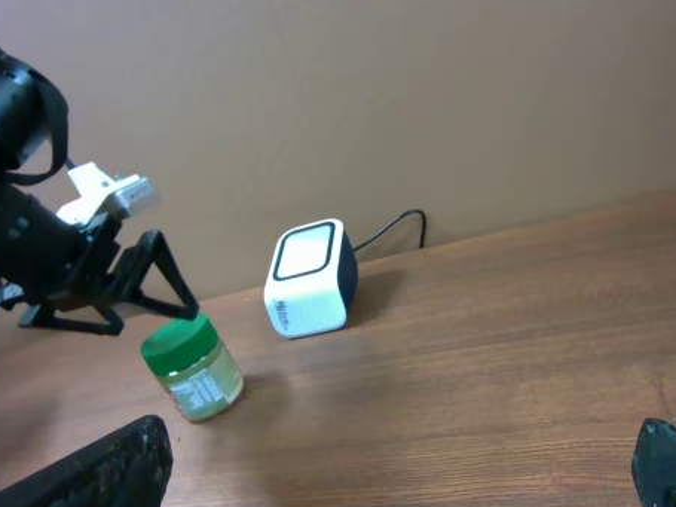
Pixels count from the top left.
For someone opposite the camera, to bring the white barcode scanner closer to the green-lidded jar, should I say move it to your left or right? right
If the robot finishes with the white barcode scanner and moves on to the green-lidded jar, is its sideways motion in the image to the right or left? left
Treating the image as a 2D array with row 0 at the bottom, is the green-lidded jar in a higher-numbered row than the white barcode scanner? no
